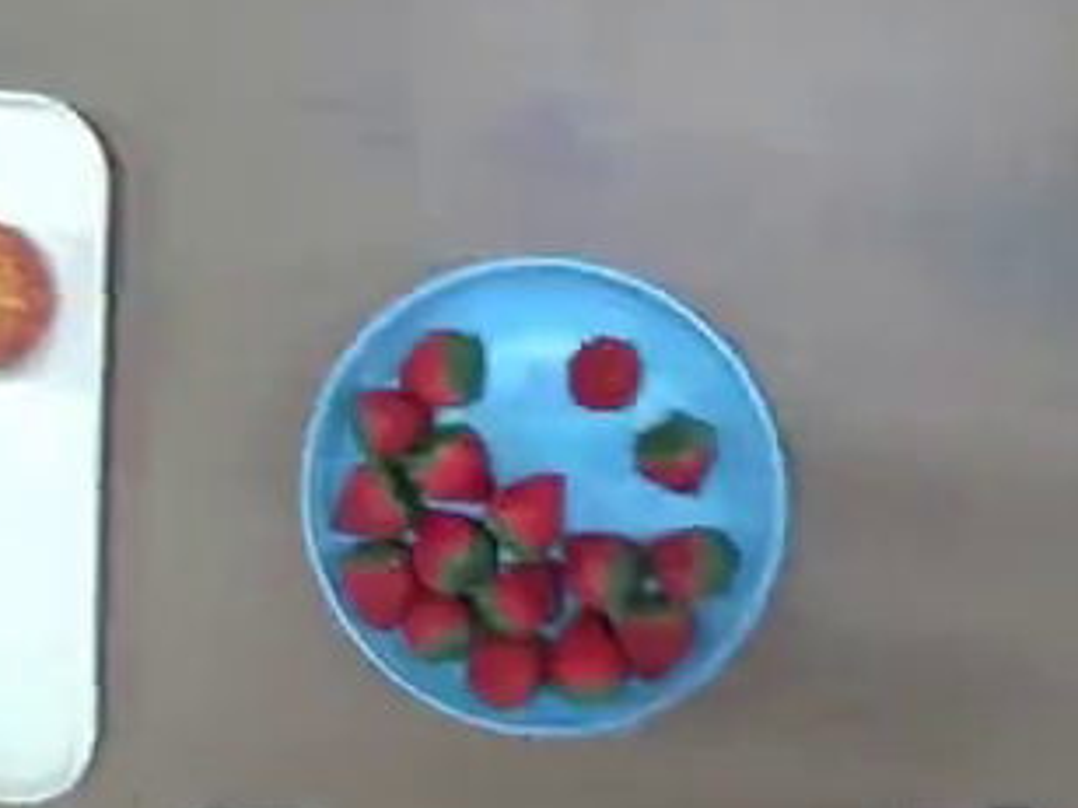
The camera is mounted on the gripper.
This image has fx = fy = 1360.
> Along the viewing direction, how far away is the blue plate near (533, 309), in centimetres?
That's 55.9 centimetres.
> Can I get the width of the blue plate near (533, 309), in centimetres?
My estimate is 19.9 centimetres.
